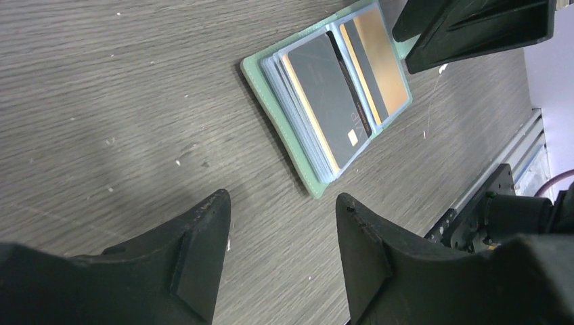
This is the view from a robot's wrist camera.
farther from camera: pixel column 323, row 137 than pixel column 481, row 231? nope
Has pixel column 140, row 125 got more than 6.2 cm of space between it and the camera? yep
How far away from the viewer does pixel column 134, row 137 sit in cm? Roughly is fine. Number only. 15
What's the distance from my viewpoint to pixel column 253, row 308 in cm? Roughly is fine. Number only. 19
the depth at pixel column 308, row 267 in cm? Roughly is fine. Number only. 21
